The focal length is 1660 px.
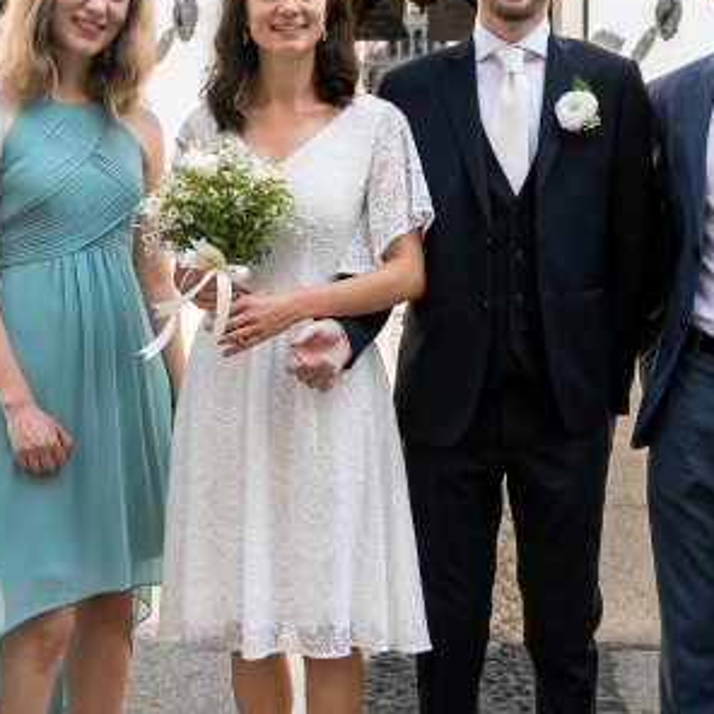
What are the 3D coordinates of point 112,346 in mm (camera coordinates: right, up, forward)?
(-452, 20, 3080)

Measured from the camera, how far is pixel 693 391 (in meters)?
2.97

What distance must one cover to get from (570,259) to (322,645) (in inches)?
31.6

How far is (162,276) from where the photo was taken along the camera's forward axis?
10.7ft

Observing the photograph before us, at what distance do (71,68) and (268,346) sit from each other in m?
0.69

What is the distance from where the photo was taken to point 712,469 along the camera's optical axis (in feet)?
9.71

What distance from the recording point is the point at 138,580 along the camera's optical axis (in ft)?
10.4

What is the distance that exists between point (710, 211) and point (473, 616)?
855mm

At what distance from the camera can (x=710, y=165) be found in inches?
116

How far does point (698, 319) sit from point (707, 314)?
23mm

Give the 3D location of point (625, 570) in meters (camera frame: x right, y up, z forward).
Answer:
(0.91, -0.72, 5.57)

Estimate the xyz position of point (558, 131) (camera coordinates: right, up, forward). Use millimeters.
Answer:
(356, 398, 2918)

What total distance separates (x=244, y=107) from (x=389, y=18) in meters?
45.7

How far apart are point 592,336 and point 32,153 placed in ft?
3.46

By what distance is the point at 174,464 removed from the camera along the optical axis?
2.96 meters

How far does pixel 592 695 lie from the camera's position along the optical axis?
3077 millimetres

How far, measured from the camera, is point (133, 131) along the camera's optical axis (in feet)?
10.4

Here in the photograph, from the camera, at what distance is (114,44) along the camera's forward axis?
3.13m
